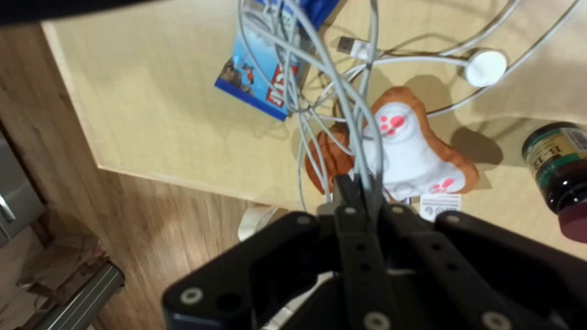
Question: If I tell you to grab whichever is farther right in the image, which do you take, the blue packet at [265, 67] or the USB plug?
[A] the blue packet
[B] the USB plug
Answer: B

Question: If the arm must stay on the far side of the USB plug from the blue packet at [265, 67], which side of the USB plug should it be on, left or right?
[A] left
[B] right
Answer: B

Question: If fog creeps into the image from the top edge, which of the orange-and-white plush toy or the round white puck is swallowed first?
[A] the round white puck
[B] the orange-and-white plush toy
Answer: A

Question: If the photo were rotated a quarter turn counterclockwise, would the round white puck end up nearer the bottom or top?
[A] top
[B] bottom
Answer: A

